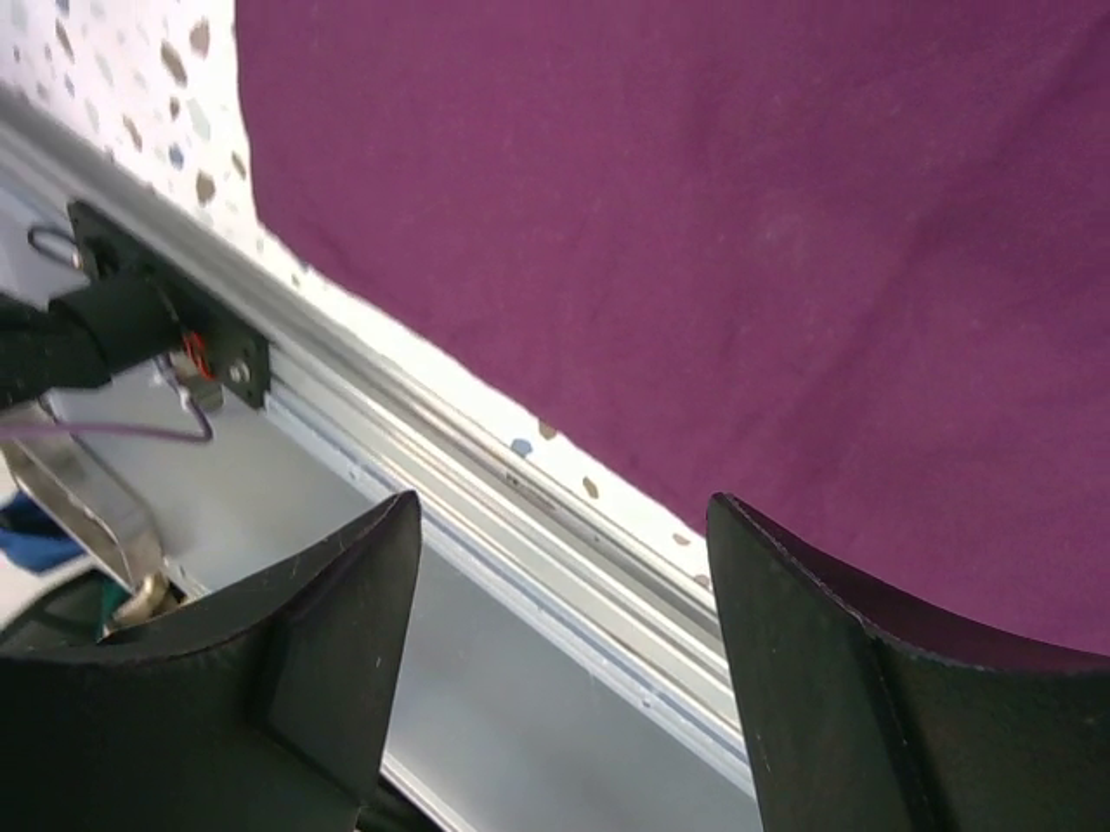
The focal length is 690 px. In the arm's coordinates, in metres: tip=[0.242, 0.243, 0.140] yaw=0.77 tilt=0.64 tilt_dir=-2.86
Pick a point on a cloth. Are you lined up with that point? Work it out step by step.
Cloth: at (781, 250)
Going straight down, the gripper lands at: (765, 308)
Error right in the image ≈ 0.003 m
Error up in the image ≈ 0.021 m
Image right, in the arm's axes = (cos(yaw), sin(yaw)) = (cos(0.77), sin(0.77)) = (0.718, 0.696)
Image up, in the arm's axes = (-sin(yaw), cos(yaw)) = (-0.696, 0.718)
Move = error right * image right + error up * image up = 0.003 * (0.718, 0.696) + 0.021 * (-0.696, 0.718) = (-0.012, 0.017) m
Goal = tip + move = (0.242, 0.243) + (-0.012, 0.017) = (0.230, 0.260) m
Length of the move = sqrt((-0.012)^2 + 0.017^2) = 0.021 m
Lined up (within 0.02 m)? 0.021 >= 0.02, so no
